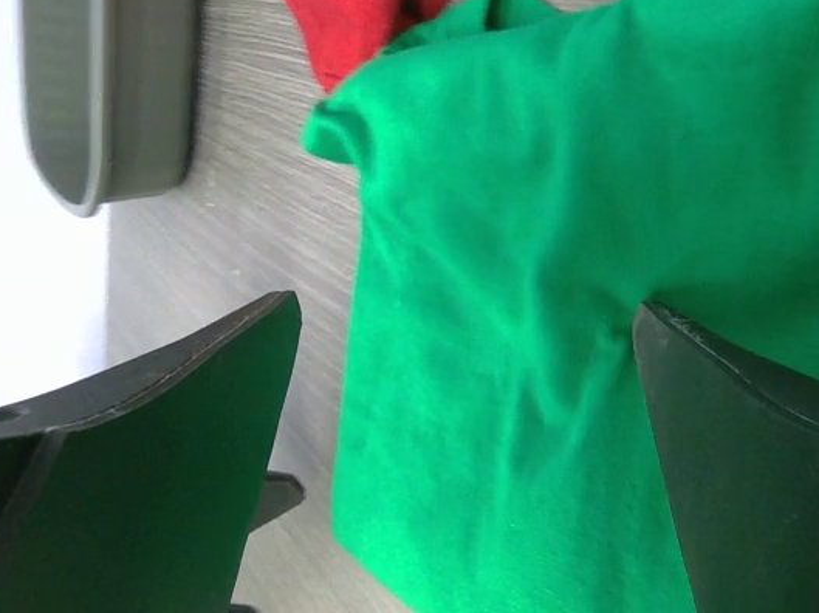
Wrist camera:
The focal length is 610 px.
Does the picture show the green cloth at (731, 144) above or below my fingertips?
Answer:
The green cloth at (731, 144) appears above the fingertips in the picture.
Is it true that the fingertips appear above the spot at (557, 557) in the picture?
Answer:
Yes.
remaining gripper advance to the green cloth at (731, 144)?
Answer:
Estimated 1.7 centimeters.
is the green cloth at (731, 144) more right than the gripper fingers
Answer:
Yes
